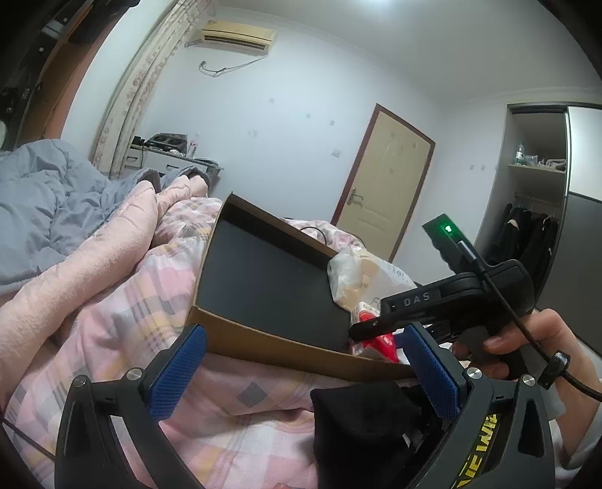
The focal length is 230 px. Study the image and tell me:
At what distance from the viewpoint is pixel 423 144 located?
2133mm

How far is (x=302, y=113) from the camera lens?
1.833 m

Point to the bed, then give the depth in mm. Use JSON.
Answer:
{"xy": [113, 324], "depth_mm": 118}

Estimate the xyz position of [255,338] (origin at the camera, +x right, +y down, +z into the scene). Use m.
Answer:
(-0.028, 0.048, 0.131)

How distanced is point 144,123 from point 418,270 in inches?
117.34

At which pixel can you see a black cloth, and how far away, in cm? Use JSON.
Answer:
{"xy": [361, 425], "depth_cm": 9.7}

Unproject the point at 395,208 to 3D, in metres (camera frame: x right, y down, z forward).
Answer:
(0.991, -0.525, 2.336)

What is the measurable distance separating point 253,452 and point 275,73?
7.777ft

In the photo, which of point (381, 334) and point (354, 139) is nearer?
point (381, 334)

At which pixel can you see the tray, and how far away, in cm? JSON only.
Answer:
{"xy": [263, 344], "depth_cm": 13.6}

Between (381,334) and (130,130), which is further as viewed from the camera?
(130,130)

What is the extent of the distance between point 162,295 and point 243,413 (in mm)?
106

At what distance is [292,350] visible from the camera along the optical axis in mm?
143

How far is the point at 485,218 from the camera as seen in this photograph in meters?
1.002

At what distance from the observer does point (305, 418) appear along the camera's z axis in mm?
145

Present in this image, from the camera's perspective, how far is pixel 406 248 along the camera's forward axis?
7.841 ft

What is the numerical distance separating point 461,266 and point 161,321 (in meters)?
0.237

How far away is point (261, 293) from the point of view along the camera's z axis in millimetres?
233

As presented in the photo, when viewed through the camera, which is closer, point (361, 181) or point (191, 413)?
point (191, 413)

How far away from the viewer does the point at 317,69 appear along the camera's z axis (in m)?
1.686
